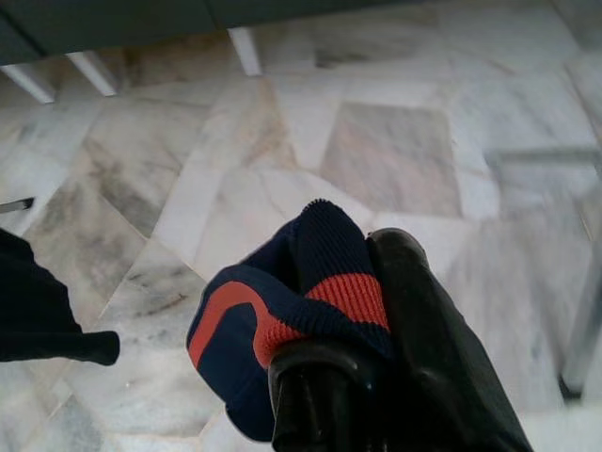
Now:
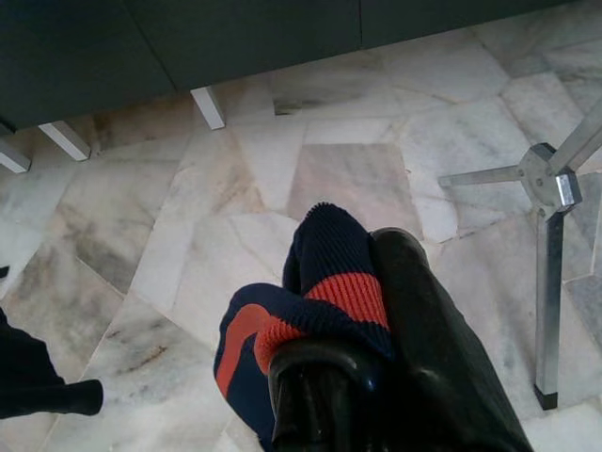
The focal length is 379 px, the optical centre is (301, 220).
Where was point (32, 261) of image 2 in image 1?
[56, 195]
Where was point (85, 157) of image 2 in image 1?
[113, 93]
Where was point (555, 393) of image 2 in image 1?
[581, 388]
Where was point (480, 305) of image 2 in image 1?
[513, 291]
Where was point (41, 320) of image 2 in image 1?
[64, 255]
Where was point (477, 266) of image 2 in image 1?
[515, 250]
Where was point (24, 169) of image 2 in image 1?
[51, 100]
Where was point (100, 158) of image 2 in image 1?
[129, 96]
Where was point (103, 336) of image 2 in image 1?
[125, 278]
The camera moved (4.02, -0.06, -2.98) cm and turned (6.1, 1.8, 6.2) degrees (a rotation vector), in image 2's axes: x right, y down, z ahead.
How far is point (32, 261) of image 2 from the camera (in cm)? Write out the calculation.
Same point in image 1: (56, 195)
Lens distortion: small
Corrected for the turn = (56, 195) rotated by (-6.1, -1.8, -6.2) degrees = (39, 263)
Shift in x = 39 - 32 = 7 px, too small to triangulate
Depth by eye ≈ 93.3 cm
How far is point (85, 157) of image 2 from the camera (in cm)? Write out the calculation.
Same point in image 1: (113, 93)
Lens distortion: small
Corrected for the turn = (113, 93) rotated by (-6.1, -1.8, -6.2) degrees = (93, 156)
Shift in x = 93 - 85 = 8 px, too small to triangulate
Depth by eye ≈ 105.7 cm
